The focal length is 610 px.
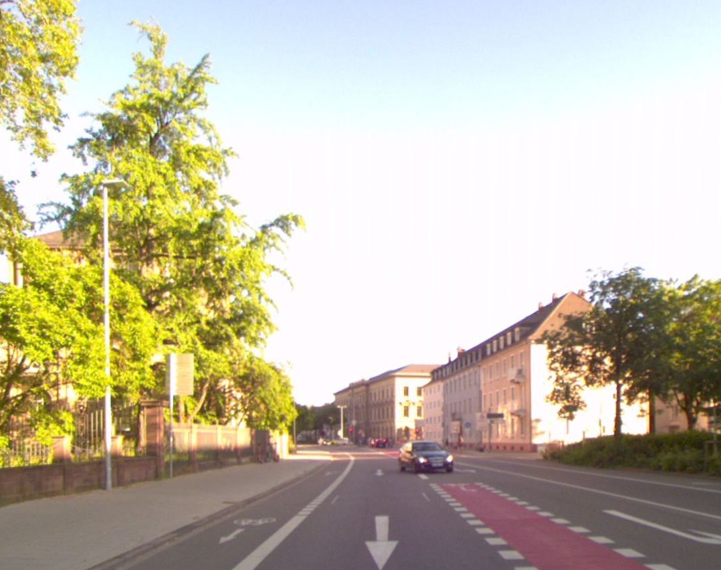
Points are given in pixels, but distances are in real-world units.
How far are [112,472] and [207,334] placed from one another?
1432 cm

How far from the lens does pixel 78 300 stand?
17.5 meters

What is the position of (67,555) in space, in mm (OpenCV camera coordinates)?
(-4047, 3679, 8003)

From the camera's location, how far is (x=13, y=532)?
32.3ft

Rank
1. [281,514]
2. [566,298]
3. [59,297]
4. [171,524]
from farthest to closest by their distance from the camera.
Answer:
1. [566,298]
2. [59,297]
3. [281,514]
4. [171,524]

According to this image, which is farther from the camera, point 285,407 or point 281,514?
point 285,407

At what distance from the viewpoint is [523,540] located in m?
8.58

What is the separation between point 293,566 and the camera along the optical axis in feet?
24.0

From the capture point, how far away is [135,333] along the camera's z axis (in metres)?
17.9

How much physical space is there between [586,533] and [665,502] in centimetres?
545

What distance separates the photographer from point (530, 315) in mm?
78400

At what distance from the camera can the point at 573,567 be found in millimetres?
6702

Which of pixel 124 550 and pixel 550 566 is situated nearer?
pixel 550 566

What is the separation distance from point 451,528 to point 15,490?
9620 millimetres

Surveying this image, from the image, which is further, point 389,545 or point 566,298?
point 566,298

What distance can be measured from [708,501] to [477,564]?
960 centimetres

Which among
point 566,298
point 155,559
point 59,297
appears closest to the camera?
point 155,559

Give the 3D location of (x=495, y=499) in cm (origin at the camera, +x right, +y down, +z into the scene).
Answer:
(342, 531, 1440)

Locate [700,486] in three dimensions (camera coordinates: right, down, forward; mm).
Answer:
(10851, 6232, 17816)

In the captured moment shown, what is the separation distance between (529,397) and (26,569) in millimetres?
57047

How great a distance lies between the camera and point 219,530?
10.8 metres

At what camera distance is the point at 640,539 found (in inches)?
334

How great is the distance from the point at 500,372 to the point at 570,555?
64550mm
